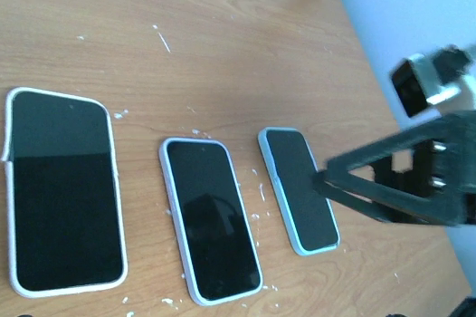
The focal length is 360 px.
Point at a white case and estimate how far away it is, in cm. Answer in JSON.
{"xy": [74, 290], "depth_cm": 23.2}
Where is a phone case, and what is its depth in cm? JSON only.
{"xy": [173, 196], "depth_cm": 30.4}
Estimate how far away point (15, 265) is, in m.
0.217
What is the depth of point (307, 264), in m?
0.387
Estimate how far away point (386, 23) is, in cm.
68.9
